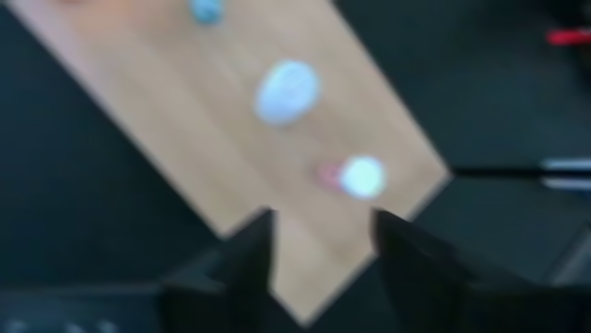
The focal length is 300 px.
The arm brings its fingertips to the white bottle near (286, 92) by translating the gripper 1.7 centimetres to the left, 3.7 centimetres up and 9.1 centimetres forward.
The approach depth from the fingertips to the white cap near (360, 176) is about 8.6 centimetres.
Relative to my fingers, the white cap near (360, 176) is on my right.
